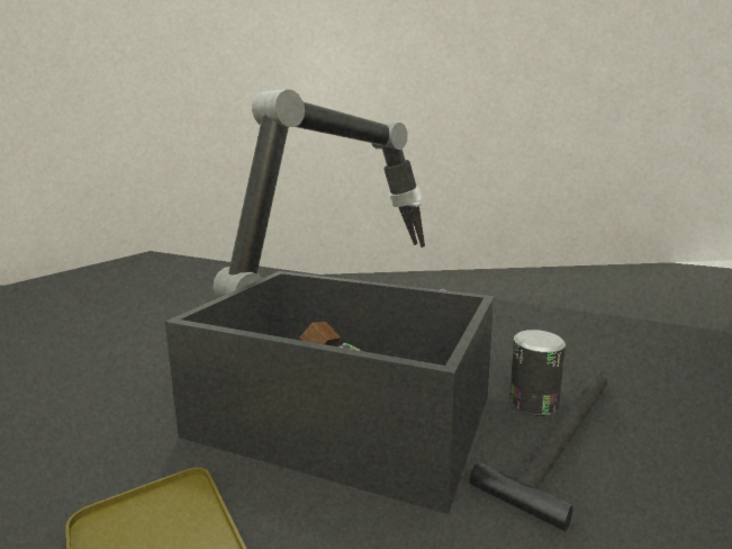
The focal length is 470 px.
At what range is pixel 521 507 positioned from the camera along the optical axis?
0.52 meters

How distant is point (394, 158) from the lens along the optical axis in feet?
3.72

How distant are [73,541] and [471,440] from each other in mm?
458

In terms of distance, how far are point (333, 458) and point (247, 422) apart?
122 mm

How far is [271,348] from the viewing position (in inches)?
22.13

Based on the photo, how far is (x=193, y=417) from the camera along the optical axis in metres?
0.65

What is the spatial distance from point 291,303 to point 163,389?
0.25m

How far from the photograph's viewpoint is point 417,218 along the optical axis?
1179mm

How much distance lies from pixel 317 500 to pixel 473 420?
0.740 feet

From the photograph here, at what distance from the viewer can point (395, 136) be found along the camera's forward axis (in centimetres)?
110.6

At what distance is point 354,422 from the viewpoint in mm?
541

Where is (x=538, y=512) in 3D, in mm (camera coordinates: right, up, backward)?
(184, -253, -502)

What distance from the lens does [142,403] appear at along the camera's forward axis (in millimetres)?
756

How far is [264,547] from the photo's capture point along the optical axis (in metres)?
0.49

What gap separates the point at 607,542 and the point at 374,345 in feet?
1.38

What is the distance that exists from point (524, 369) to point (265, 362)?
1.219ft

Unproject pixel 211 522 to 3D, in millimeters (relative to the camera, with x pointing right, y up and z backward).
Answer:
(-163, -263, -518)

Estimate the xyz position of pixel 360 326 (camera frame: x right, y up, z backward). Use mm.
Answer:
(-9, -87, -798)
